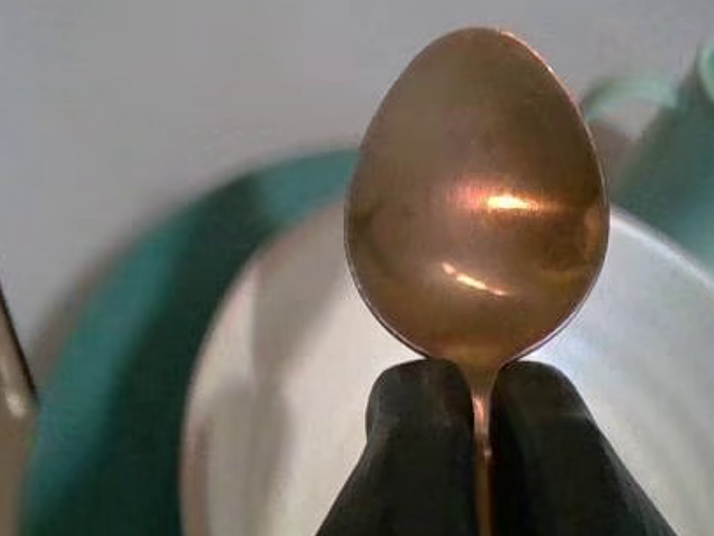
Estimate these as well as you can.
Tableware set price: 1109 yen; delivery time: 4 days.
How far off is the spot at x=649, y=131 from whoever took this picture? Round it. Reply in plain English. Roughly 29 cm.
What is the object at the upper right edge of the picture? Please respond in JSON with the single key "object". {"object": "mug"}
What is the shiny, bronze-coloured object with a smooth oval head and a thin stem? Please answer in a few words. A spoon
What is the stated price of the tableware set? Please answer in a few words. 1109 yen
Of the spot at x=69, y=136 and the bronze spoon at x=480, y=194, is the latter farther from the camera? No.
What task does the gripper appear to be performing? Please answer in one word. Grasping
